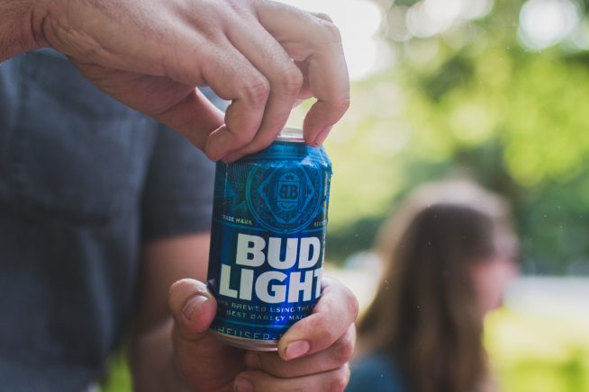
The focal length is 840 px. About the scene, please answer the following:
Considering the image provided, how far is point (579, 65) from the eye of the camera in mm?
10487

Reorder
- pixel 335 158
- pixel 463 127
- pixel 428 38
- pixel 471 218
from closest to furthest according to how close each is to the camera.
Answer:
1. pixel 335 158
2. pixel 471 218
3. pixel 428 38
4. pixel 463 127

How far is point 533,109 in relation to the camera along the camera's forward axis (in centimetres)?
1129

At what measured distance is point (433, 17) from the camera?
10140 millimetres

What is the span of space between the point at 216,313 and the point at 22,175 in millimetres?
476

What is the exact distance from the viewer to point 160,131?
154 cm

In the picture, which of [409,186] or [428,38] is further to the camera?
[409,186]

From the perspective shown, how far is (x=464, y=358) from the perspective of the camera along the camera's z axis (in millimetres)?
2497

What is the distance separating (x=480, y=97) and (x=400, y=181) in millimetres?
11218

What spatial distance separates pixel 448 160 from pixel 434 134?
5.19 metres

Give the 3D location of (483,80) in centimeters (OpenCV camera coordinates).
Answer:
(243, -149, 1088)

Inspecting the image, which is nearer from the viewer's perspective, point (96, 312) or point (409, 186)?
point (96, 312)

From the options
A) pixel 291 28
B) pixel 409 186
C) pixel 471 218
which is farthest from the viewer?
pixel 409 186

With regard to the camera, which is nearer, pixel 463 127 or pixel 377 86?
pixel 377 86

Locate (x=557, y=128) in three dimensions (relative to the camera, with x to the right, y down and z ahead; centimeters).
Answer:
(356, -92, 1137)

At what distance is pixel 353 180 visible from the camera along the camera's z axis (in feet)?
40.1

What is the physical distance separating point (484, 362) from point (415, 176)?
22.0 m

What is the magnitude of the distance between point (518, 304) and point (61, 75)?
16.4 m

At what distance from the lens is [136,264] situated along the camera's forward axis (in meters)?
1.55

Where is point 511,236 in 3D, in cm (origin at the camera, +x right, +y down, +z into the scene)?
(72, 13, 280)

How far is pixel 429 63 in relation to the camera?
10679mm

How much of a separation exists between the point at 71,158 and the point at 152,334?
36cm

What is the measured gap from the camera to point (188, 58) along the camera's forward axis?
36.9 inches
